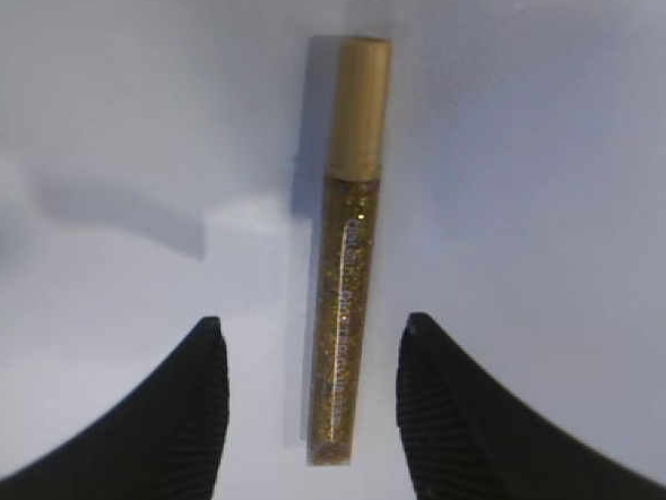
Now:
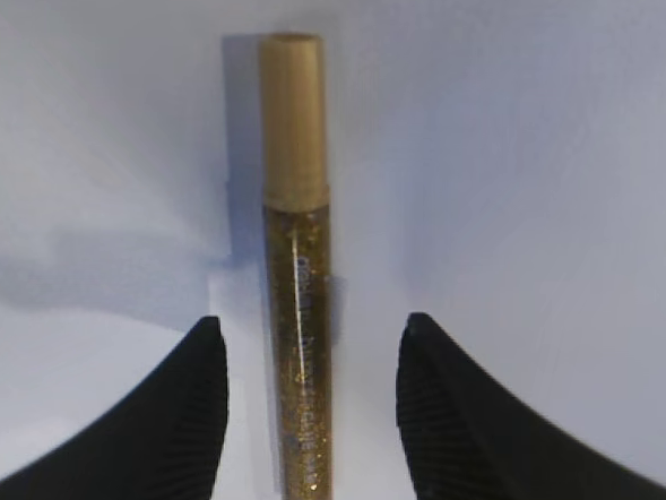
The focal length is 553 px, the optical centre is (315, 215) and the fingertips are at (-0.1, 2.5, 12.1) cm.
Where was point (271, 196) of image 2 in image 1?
[333, 166]
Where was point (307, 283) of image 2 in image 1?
[354, 244]
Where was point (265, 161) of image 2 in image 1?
[331, 137]
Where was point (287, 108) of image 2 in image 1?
[357, 95]
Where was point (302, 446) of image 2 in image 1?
[332, 389]
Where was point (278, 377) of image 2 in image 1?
[319, 324]
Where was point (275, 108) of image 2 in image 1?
[347, 94]
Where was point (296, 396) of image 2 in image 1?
[332, 342]
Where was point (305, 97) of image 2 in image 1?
[373, 89]
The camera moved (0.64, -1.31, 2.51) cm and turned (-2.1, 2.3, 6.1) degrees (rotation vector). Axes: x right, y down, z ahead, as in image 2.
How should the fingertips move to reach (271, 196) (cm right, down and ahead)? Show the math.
Match in image 1: (333, 166)
Lens distortion: small
Corrected for the turn = (333, 166) rotated by (2.1, -2.3, -6.1) degrees = (304, 145)
Shift in y = 145 - 196 = -51 px
Pixels from centre = 145 - 215 = -70 px
Depth = (focal length * move down - pixels from centre * move ahead) / shift = (553 * (-1.31) - (-70) * 2.51) / (-51) = (-724.43 - (-175.7)) / (-51) = -548.73 / (-51) = 10.8 cm
Right of the camera = (x - centre x) * depth / focal length = (271 - 315) * 10.8 / 553 = -0.9 cm
Down from the camera = (y - centre y) * depth / focal length = (196 - 215) * 10.8 / 553 = -0.4 cm
Offset = (right, down, depth) - fingertips = (-0.9, -0.4, 10.8) - (-0.1, 2.5, 12.1) = (-0.8, -2.9, -1.3) cm
Between the fingers? no
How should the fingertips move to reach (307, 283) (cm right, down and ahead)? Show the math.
Match in image 1: (354, 244)
Lens distortion: small
Corrected for the turn = (354, 244) rotated by (2.1, -2.3, -6.1) degrees = (334, 221)
Shift in y = 221 - 283 = -62 px
Pixels from centre = 221 - 215 = 6 px
Depth = (focal length * move down - pixels from centre * move ahead) / shift = (553 * (-1.31) - 6 * 2.51) / (-62) = (-724.43 - 15.06) / (-62) = -739.49 / (-62) = 11.9 cm
Right of the camera = (x - centre x) * depth / focal length = (307 - 315) * 11.9 / 553 = -0.2 cm
Down from the camera = (y - centre y) * depth / focal length = (283 - 215) * 11.9 / 553 = 1.5 cm
Offset = (right, down, depth) - fingertips = (-0.2, 1.5, 11.9) - (-0.1, 2.5, 12.1) = (-0.1, -1.0, -0.2) cm
Between the fingers? maybe
